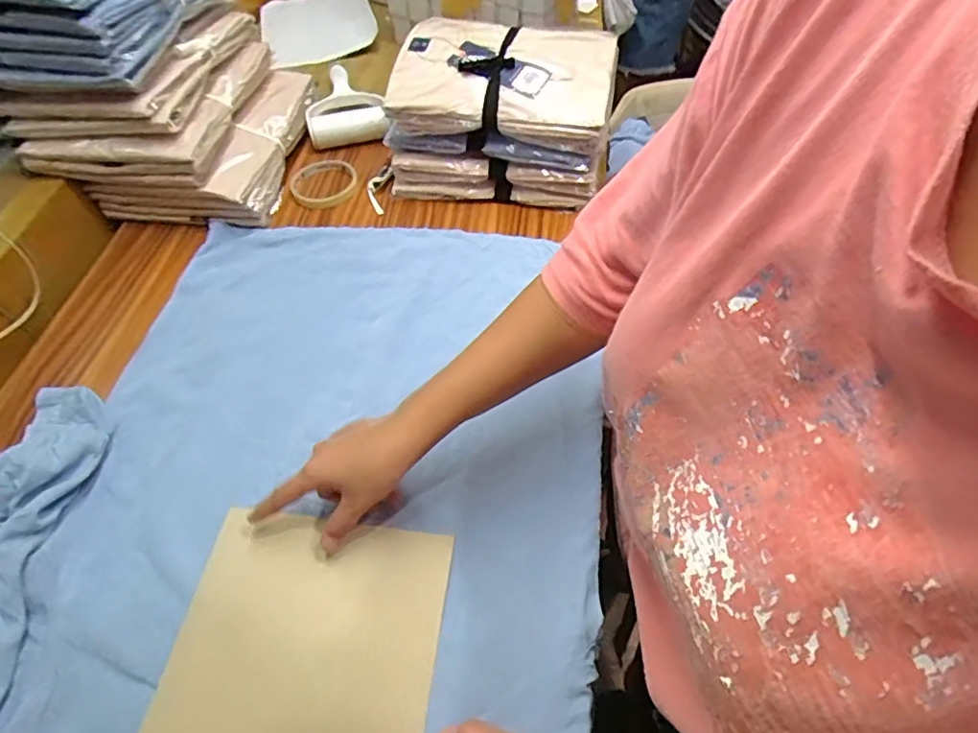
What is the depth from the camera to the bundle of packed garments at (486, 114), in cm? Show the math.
Edge pixels: (384, 111), (612, 111)
Physical size across the line of sight: about 29.4 cm
Size in pixels = 612 - 384 = 228 px
Focal length: about 550 px
Distance from the camera = focal length * physical size / size in pixels = 550 * 29.4 / 228 = 70.9 cm
